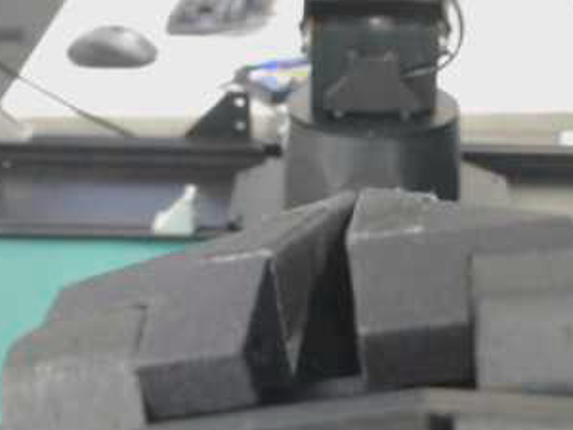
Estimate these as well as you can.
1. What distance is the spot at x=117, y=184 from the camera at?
around 86.2 cm
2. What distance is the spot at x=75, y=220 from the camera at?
around 80.4 cm
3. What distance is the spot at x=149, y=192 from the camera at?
around 85.4 cm
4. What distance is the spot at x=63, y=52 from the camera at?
around 115.5 cm
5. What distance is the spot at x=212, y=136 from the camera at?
around 94.1 cm
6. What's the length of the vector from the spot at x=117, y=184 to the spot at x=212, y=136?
around 10.7 cm
